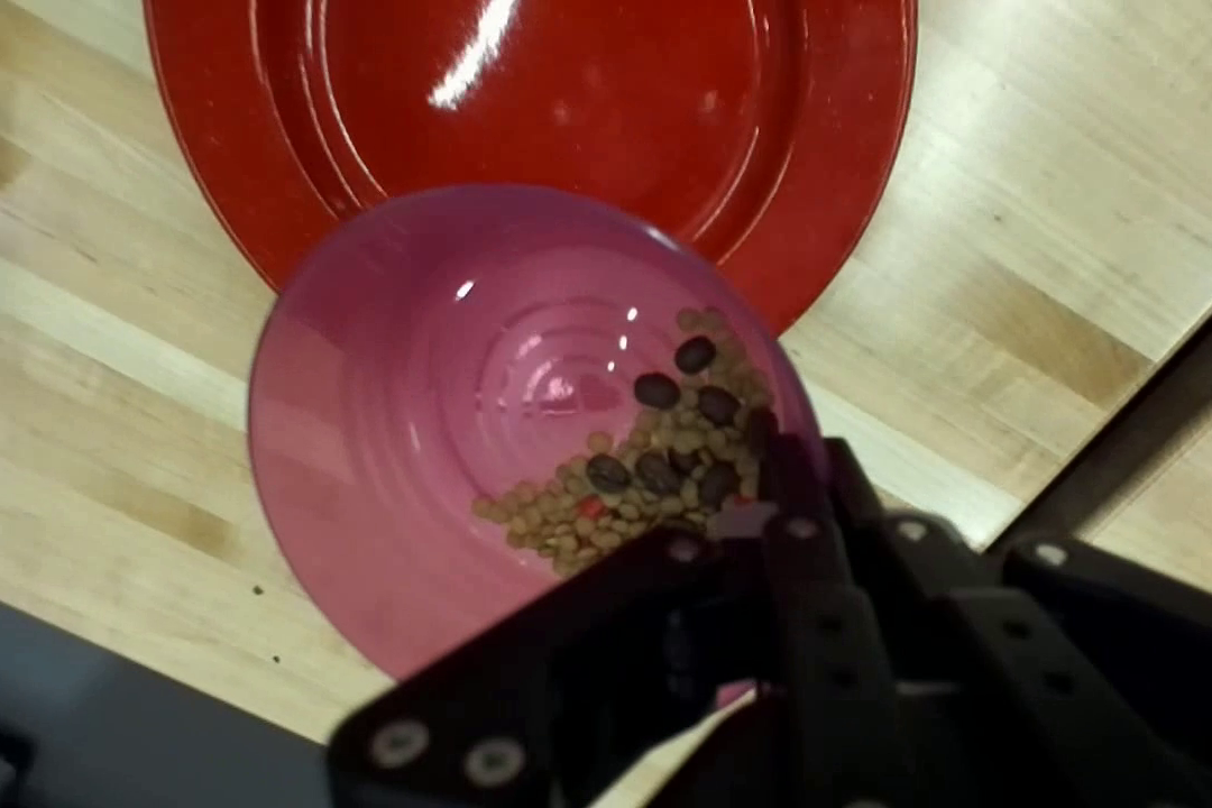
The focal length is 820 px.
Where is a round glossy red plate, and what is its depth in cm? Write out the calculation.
Location: (617, 67)
Edges: (189, 166), (891, 166)
Apparent size = 891 - 189 = 702 px
True size ≈ 25.7 cm
Depth = focal length * true size / apparent size = 820 * 25.7 / 702 = 30.0 cm
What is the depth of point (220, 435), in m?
0.39
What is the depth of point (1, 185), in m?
0.34
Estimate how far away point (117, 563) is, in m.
0.43
